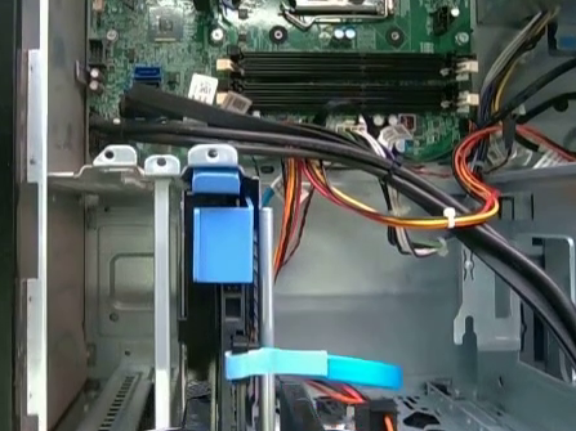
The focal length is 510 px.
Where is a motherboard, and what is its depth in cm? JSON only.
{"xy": [313, 4], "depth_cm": 31.9}
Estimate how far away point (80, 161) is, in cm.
30.6
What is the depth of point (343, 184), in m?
0.33
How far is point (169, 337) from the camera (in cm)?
18.2
